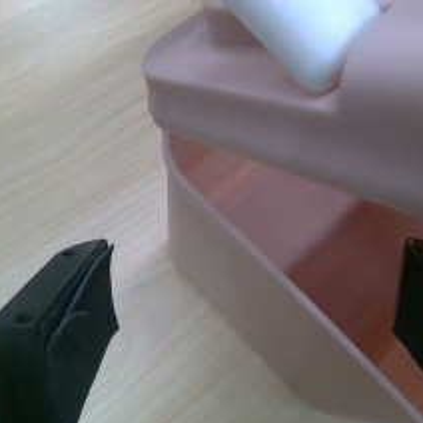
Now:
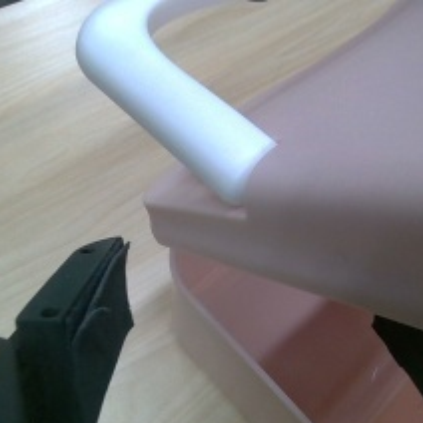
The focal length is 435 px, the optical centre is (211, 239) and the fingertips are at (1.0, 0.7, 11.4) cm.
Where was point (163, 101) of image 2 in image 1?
out of view
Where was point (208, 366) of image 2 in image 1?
[213, 289]
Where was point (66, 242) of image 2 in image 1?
[50, 162]
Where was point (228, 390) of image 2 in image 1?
[235, 316]
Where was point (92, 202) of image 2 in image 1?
[77, 118]
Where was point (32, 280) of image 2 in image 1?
[12, 205]
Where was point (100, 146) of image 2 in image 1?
[83, 56]
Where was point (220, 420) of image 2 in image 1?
[225, 349]
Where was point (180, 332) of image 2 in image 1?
[179, 254]
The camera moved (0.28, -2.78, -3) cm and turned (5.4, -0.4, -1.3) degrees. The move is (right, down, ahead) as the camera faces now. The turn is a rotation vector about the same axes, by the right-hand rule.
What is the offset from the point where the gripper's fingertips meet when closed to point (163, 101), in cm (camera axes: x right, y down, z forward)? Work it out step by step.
In image 1: out of view, so can't triangulate
Depth by eye ≈ 10.7 cm
Right of the camera = (x − centre x) × depth ÷ focal length = (163 − 211) × 10.7 ÷ 435 = -1.2 cm
Down from the camera = (y − centre y) × depth ÷ focal length = (101 − 239) × 10.7 ÷ 435 = -3.4 cm
Offset = (right, down, depth) − fingertips = (-1.2, -3.4, 10.7) − (1.0, 0.7, 11.4) = (-2.2, -4.1, -0.7) cm
Between the fingers? no
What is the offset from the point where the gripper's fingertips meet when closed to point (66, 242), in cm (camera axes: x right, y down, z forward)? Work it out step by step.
In image 1: (50, 162)
Lens distortion: small
With the camera's turn undone = (50, 162) rotated by (-5.4, 0.4, 1.3) degrees = (57, 200)
Shift in y = 200 − 242 = -42 px
Pixels from centre = 200 − 239 = -39 px
Depth = (focal length × move down − pixels from centre × move ahead) ÷ shift = (435 × (-2.78) − (-39) × (-3)) ÷ (-42) = (-1209.3 − 117) ÷ (-42) = -1326.3 ÷ (-42) = 31.6 cm
Right of the camera = (x − centre x) × depth ÷ focal length = (66 − 211) × 31.6 ÷ 435 = -10.5 cm
Down from the camera = (y − centre y) × depth ÷ focal length = (242 − 239) × 31.6 ÷ 435 = 0.2 cm
Offset = (right, down, depth) − fingertips = (-10.5, 0.2, 31.6) − (1.0, 0.7, 11.4) = (-11.5, -0.5, 20.2) cm
Between the fingers? no
